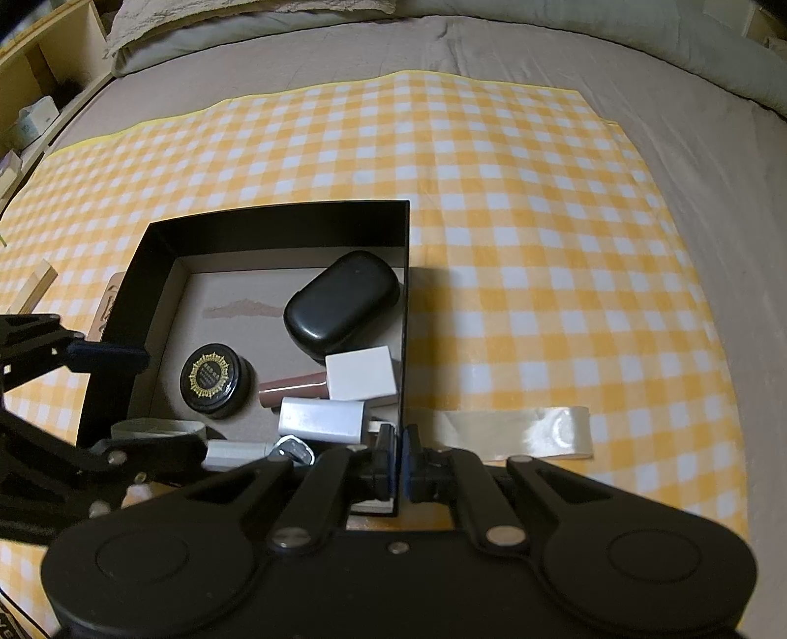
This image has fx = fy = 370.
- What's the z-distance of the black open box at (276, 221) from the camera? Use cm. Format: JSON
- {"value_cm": 22.8}
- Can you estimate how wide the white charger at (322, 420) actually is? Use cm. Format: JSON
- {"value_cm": 2.3}
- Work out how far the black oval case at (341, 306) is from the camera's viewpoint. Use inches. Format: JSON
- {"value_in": 8.8}
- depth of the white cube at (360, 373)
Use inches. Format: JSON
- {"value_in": 8.3}
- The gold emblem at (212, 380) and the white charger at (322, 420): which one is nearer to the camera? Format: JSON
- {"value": "white charger"}
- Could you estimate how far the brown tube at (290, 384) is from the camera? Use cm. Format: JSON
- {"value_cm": 21.6}
